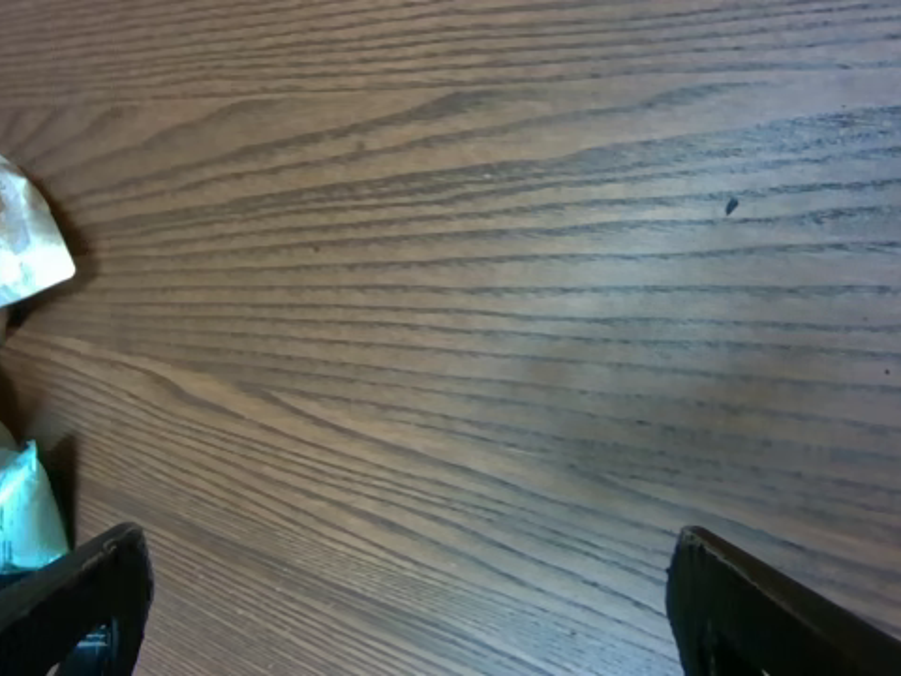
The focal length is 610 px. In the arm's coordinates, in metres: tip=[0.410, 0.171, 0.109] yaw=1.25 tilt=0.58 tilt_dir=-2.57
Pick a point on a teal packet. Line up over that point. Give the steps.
Teal packet: pixel (0, 528)
Going straight down, the gripper lands at: (568, 418)
Error right in the image ≈ -0.275 m
Error up in the image ≈ -0.080 m
Image right, in the arm's axes = (cos(yaw), sin(yaw)) = (cos(1.25), sin(1.25)) = (0.315, 0.949)
Image up, in the arm's axes = (-sin(yaw), cos(yaw)) = (-0.949, 0.315)
Move = error right × image right + error up × image up = -0.275 × (0.315, 0.949) + (-0.080) × (-0.949, 0.315) = (-0.011, -0.286) m
Target = tip + move = (0.410, 0.171) + (-0.011, -0.286) = (0.399, -0.115) m
Length of the move = √((-0.011)² + (-0.286)²) = 0.286 m
Lined up before moving (within 0.02 m)? 0.286 ≥ 0.02, so no
